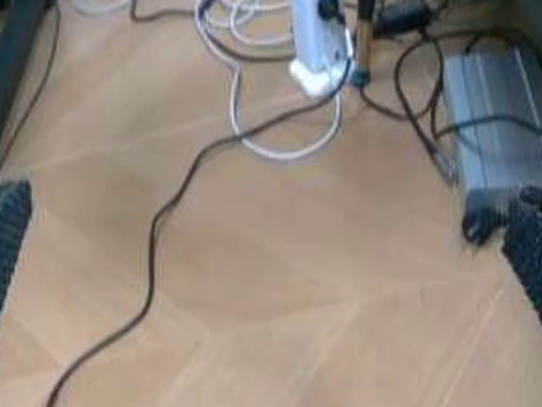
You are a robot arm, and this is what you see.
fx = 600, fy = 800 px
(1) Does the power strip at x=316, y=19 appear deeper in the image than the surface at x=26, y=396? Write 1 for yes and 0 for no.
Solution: 1
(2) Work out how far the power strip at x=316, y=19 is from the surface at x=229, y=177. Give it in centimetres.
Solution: I'd say 25.2 centimetres.
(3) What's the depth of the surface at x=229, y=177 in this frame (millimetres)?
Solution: Somewhere near 986 millimetres.
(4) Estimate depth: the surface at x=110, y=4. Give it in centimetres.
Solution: The surface at x=110, y=4 sits about 148.6 centimetres away.
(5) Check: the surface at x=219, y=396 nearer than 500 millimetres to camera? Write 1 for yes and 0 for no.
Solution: 0
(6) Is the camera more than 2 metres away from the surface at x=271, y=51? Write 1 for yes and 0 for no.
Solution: 0
